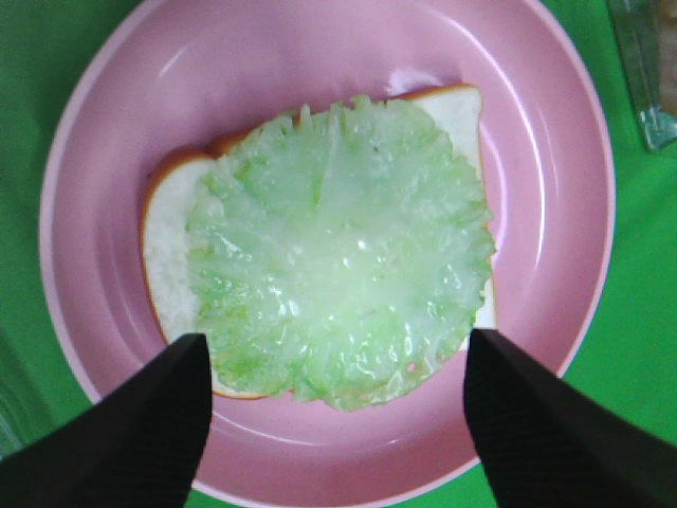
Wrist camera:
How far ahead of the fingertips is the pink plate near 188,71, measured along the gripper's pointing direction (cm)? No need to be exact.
About 8 cm.
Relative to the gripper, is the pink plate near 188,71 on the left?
Yes.
